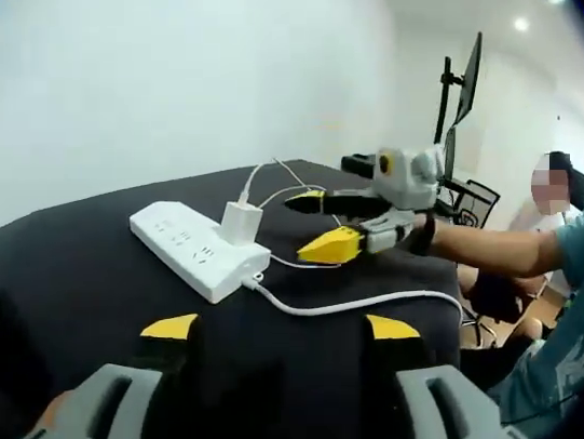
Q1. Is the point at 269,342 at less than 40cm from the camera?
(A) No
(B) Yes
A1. B

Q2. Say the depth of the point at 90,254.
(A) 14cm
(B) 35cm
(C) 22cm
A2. C

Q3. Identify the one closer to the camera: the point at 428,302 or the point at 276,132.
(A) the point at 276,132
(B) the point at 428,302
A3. B

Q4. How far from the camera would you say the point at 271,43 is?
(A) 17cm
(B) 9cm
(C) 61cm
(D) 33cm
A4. C

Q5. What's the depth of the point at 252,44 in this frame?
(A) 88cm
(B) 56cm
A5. B

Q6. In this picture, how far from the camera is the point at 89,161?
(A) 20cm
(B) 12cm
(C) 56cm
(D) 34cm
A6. D

